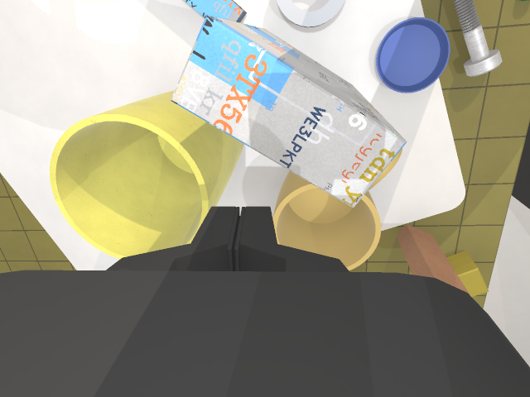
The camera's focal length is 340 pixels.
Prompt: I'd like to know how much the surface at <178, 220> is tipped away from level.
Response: About 89°.

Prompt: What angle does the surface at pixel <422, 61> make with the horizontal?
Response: About 0°.

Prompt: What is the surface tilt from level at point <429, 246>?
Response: About 90°.

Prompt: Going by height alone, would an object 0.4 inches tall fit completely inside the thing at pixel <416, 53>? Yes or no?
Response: No.

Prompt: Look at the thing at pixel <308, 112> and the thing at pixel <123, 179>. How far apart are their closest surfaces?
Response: About 1.1 inches.

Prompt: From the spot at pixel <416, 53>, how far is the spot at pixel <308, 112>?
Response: About 7.4 inches.

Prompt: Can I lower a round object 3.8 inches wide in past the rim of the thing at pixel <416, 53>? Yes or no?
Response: No.

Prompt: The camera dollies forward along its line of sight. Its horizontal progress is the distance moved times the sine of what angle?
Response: About 26°.

